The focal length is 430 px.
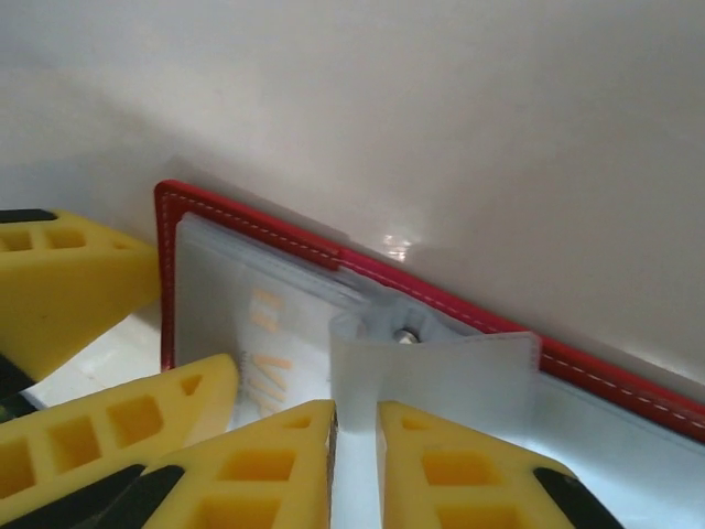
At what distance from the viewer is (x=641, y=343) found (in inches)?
3.24

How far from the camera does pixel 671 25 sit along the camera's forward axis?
6.4 cm

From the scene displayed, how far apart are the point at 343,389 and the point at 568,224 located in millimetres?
62

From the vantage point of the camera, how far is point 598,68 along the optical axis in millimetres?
70

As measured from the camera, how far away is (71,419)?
3.55 inches

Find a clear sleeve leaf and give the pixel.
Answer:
(452, 368)

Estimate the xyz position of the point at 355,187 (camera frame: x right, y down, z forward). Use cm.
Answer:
(0.1, -1.8, 9.9)

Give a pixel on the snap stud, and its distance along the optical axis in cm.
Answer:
(408, 334), 10.0 cm

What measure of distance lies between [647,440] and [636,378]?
0.013m

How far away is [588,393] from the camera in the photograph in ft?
0.289

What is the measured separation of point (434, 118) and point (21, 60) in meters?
0.139

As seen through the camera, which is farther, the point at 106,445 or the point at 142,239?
the point at 142,239

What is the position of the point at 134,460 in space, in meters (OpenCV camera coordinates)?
(-0.044, 0.040, 0.088)

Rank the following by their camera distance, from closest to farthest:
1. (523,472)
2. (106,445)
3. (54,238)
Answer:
(523,472) < (106,445) < (54,238)

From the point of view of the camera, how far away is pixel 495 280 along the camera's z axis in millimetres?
92

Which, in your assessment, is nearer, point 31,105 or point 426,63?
point 426,63

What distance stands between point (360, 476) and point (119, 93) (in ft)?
0.426

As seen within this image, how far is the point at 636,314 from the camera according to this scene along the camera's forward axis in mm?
81

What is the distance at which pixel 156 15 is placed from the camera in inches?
4.22
